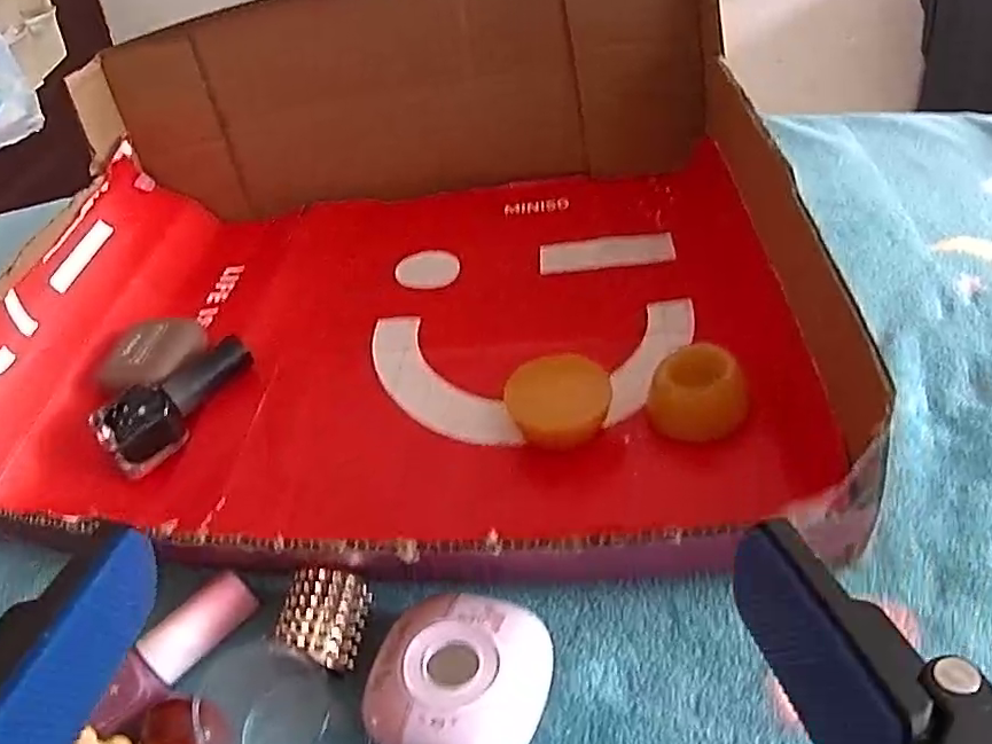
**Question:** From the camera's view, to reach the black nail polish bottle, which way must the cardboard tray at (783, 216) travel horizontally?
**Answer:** Left.

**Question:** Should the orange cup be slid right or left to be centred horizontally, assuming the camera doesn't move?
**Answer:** Left.

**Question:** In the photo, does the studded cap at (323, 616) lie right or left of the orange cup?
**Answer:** Left.

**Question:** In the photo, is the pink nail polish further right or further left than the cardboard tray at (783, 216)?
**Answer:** Left.

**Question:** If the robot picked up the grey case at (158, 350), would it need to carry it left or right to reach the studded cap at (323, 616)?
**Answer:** Right.

